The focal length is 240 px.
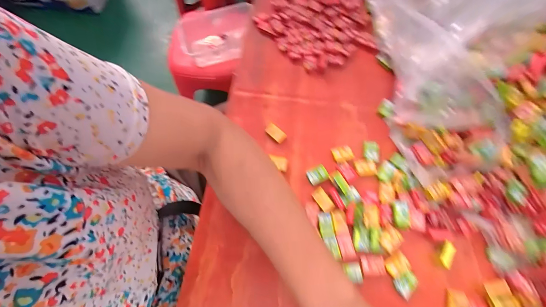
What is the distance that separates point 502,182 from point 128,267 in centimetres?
42.5

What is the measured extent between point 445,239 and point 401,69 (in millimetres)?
217

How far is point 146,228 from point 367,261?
0.810 feet

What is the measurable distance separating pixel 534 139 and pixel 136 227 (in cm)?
47.5

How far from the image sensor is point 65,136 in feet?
0.480

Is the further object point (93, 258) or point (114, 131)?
point (93, 258)

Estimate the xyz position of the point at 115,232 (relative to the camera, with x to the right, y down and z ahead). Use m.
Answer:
(-0.132, 0.066, 0.201)

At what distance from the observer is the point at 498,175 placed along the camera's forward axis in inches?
11.56

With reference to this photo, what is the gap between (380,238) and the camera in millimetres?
280

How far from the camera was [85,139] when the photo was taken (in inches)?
6.08

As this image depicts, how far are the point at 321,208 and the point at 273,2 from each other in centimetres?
37.4

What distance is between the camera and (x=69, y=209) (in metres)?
0.159

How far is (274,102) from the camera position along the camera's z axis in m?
0.364

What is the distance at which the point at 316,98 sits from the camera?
1.187 ft

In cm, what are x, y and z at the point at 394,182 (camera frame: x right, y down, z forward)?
(15.7, 3.8, 30.9)

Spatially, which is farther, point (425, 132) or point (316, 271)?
point (425, 132)

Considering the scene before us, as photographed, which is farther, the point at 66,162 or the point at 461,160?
the point at 461,160

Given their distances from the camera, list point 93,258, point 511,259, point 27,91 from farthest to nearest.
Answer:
point 511,259, point 93,258, point 27,91

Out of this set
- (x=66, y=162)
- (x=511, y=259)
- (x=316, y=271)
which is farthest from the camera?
(x=511, y=259)

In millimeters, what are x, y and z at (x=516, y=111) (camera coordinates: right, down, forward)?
(292, -51, 289)

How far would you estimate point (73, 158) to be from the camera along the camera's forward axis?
0.161 m

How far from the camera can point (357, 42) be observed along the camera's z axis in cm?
38.5

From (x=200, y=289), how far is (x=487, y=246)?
0.338 metres
